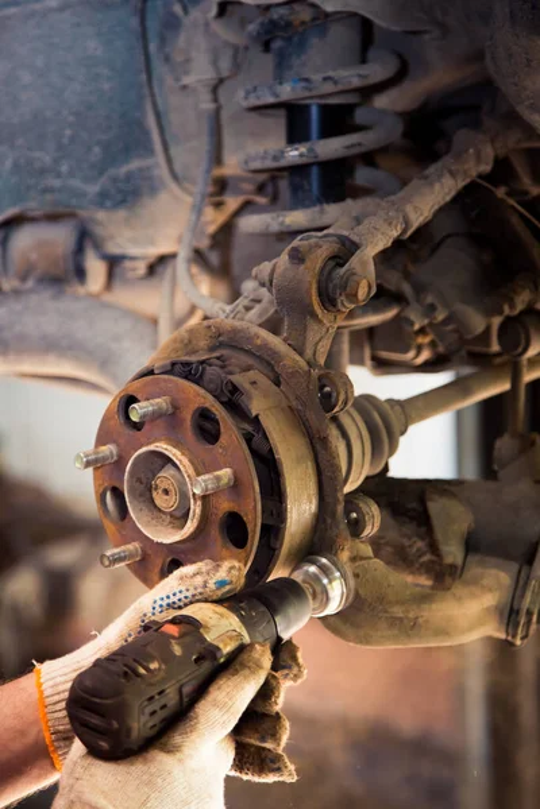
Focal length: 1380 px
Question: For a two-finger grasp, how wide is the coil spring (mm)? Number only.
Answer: 165

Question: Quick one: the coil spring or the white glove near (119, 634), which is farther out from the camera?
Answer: coil spring

